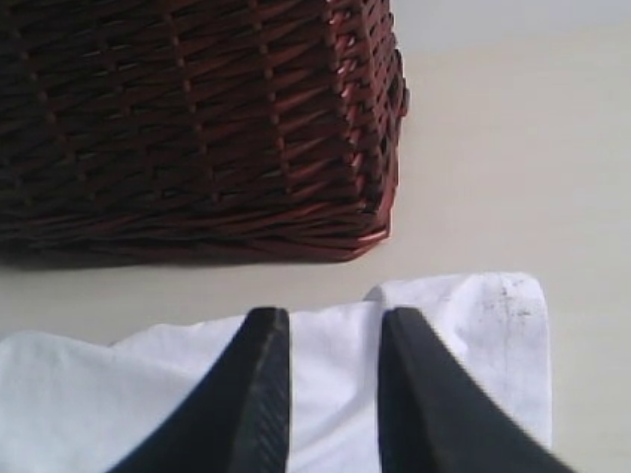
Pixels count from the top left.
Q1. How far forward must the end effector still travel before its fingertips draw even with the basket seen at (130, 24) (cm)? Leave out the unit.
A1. 26.3

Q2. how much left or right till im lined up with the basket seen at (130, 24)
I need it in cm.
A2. 9.8 to the left

